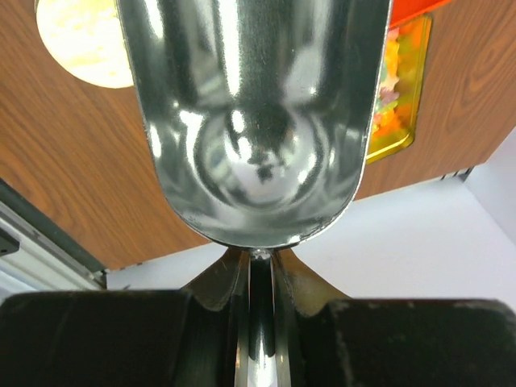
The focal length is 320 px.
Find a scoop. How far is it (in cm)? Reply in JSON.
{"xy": [256, 90], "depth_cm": 7.8}
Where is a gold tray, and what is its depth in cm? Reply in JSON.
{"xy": [414, 32], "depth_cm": 28.5}
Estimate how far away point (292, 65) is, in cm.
7.5
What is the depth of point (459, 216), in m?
0.620
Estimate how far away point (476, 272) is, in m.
0.554
